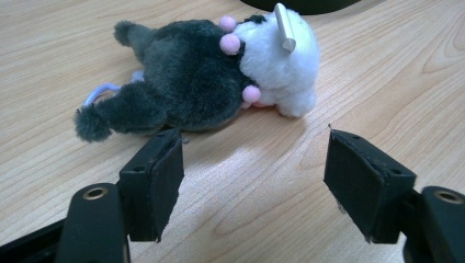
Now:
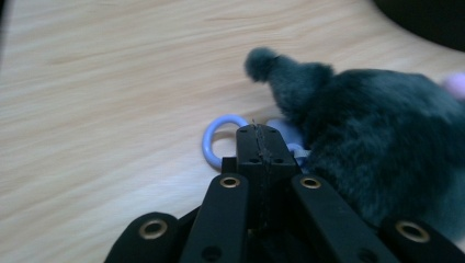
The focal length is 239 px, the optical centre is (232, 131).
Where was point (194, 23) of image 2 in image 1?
[86, 22]
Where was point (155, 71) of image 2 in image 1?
[52, 62]
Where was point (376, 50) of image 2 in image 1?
hidden
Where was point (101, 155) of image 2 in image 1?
[7, 127]
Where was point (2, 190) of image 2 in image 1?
out of view
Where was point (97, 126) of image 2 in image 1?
[1, 108]
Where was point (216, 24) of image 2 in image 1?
[105, 20]
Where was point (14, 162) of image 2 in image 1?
out of view
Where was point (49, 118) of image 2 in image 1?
out of view
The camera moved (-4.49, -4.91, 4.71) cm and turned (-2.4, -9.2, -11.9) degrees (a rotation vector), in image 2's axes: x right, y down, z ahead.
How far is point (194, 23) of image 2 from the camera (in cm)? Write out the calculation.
Same point in image 1: (86, 22)
Lens distortion: small
Without the rotation = (86, 22) rotated by (2.4, 9.2, 11.9) degrees = (156, -5)
Parallax in x = 156 - 194 = -38 px
Pixels from centre = 156 - 232 = -76 px
Depth = (focal length · move right - pixels from centre · move ahead) / parallax = (239 · (-4.49) - (-76) · 4.71) / (-38) = (-1073.11 - (-357.96)) / (-38) = -715.15 / (-38) = 18.8 cm
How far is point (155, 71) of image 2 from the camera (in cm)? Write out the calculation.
Same point in image 1: (52, 62)
Lens distortion: small
Without the rotation = (52, 62) rotated by (2.4, 9.2, 11.9) degrees = (121, 29)
Parallax in y = 29 - 71 = -42 px
Pixels from centre = 29 - 131 = -102 px
Depth = (focal length · move down - pixels from centre · move ahead) / parallax = (239 · (-4.91) - (-102) · 4.71) / (-42) = (-1173.49 - (-480.42)) / (-42) = -693.07 / (-42) = 16.5 cm
